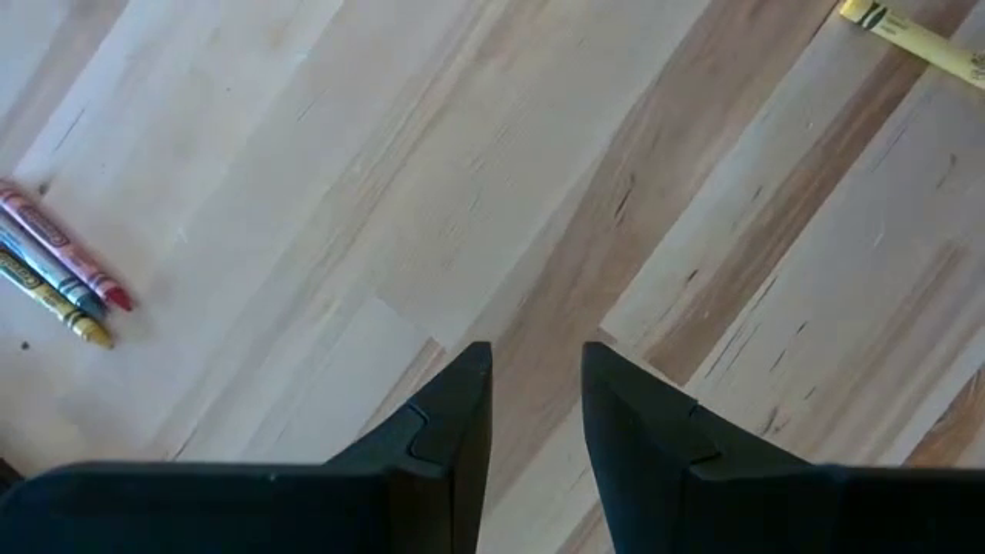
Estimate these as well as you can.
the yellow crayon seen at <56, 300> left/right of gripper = Left
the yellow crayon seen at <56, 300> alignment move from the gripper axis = Left: 22 centimeters, down: 3 centimeters
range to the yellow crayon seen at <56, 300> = 23 centimeters
